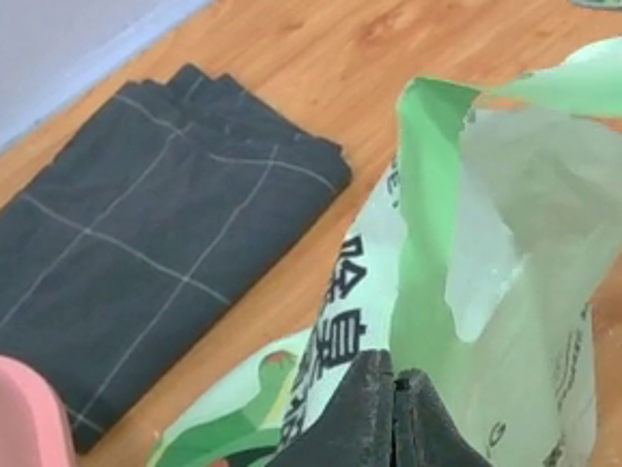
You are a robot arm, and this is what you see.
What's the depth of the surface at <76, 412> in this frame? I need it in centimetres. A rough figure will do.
approx. 47 centimetres
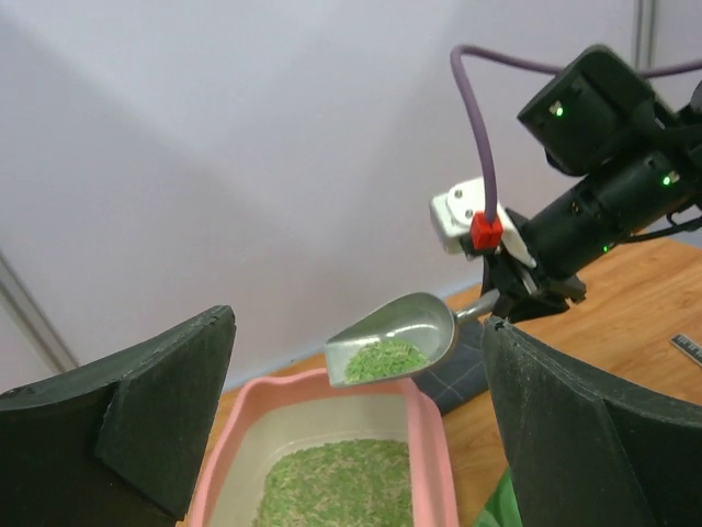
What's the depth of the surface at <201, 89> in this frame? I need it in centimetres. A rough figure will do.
approx. 62 centimetres
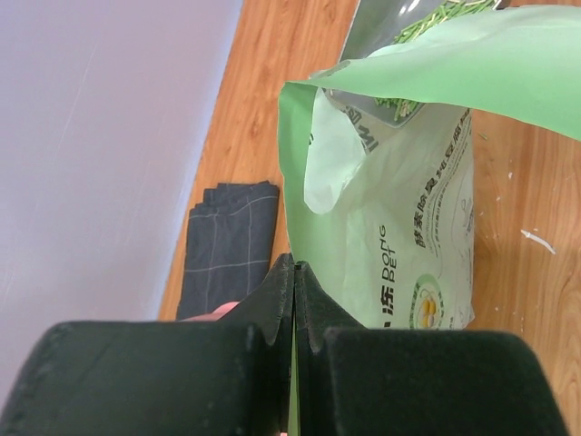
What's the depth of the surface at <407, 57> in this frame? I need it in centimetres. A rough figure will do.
approx. 15 centimetres
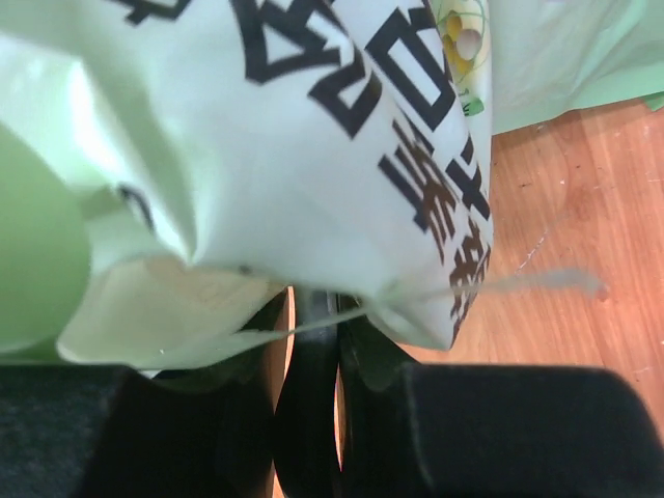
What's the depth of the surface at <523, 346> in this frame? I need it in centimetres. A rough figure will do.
approx. 23 centimetres
